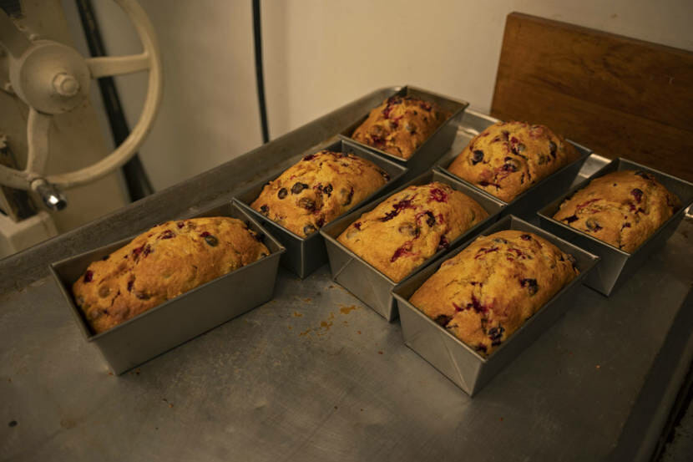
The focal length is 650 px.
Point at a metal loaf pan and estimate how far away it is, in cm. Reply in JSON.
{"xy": [179, 308], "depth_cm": 57.8}
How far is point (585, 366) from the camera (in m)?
0.613
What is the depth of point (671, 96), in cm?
76.6
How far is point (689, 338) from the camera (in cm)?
63.9
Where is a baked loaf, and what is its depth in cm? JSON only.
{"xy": [163, 266], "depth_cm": 58.6}
